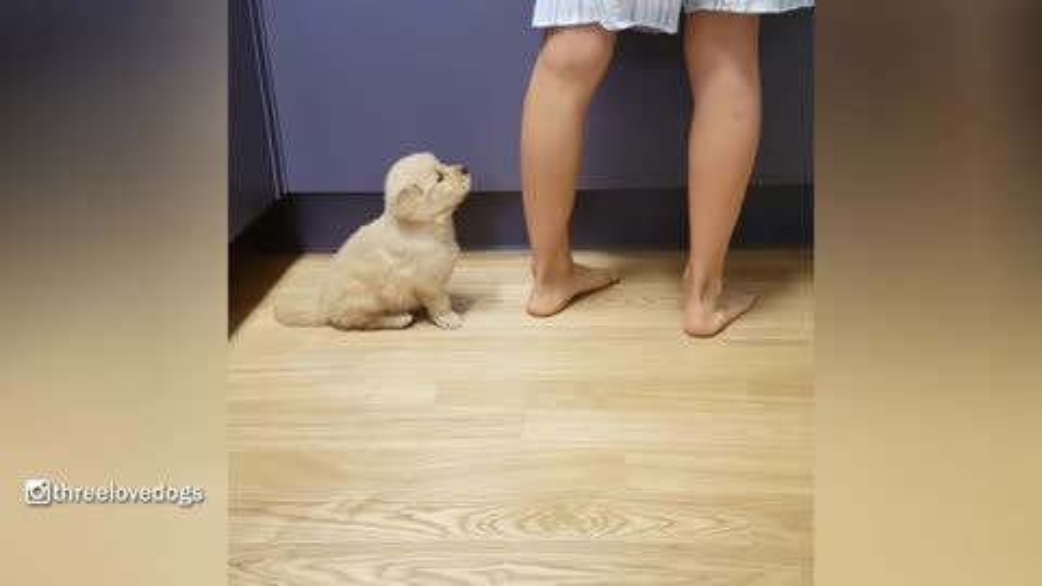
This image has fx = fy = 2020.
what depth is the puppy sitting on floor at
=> 3.19 meters.
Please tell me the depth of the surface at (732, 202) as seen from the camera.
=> 2.56 meters.
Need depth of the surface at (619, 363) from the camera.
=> 2.71 meters.
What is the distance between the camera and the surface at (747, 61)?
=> 2.60 meters.
